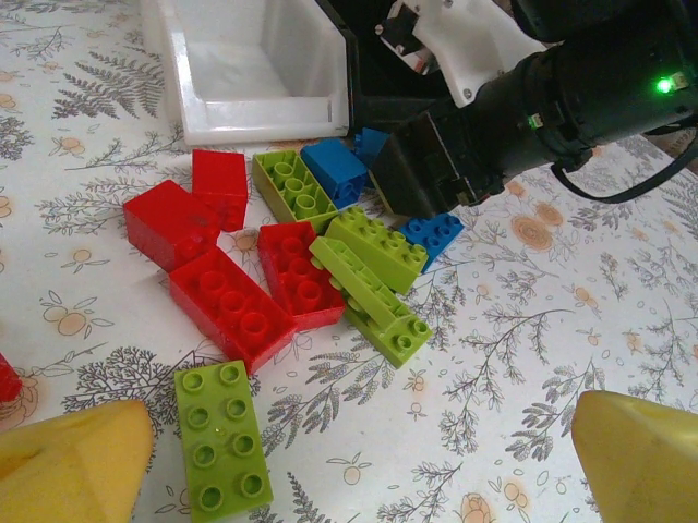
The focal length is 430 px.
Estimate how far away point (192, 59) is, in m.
0.37
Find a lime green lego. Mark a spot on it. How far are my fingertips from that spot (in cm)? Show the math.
Where the fingertips would meet: pixel (360, 417), depth ≈ 9.4 cm
Lime green lego: pixel (229, 484), depth ≈ 16.9 cm
Ahead = object depth - fingertip depth = 16.9 - 9.4 = 7.5 cm
Right of the fingertips ≈ -5.1 cm
Down from the fingertips ≈ 5.5 cm
Distance = √(ahead² + right² + down²) = √(7.5² + (-5.1)² + 5.5²) = 10.6 cm
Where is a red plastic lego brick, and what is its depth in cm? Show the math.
Position in the image: (229, 307)
Opposite edges: (185, 265), (276, 352)
Size in the image = √((276 - 185)² + (352 - 265)²) = 126 px
Real size ≈ 6.6 cm
Distance = focal length × real size / size in the image = 430 × 6.6 / 126 = 22.5 cm
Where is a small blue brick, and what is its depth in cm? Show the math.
Position in the image: (437, 233)
Opposite edges: (414, 219), (445, 250)
Size in the image = √((445 - 414)² + (250 - 219)²) = 44 px
Real size ≈ 3.0 cm
Distance = focal length × real size / size in the image = 430 × 3.0 / 44 = 29.3 cm
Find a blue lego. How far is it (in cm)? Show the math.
Position in the image: (333, 163)
Opposite edges: (319, 143), (358, 196)
Size in the image = √((358 - 319)² + (196 - 143)²) = 66 px
Real size ≈ 4.8 cm
Distance = focal length × real size / size in the image = 430 × 4.8 / 66 = 31.3 cm
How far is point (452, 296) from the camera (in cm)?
29.3
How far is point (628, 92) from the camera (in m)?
0.18
